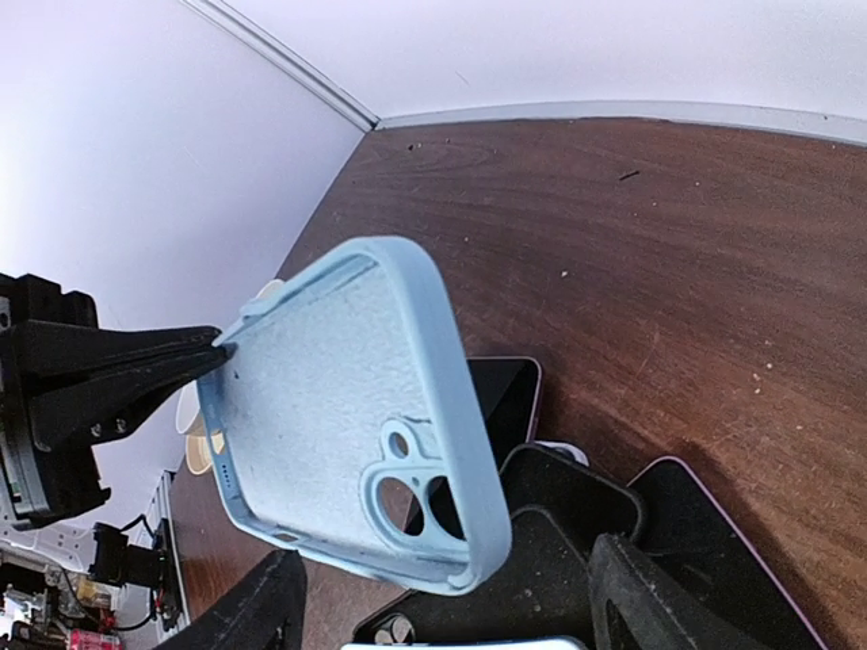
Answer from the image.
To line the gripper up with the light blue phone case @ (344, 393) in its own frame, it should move 2.4 cm to the left and 2.9 cm up.
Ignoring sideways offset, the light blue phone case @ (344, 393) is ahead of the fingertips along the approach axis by 2.9 cm.
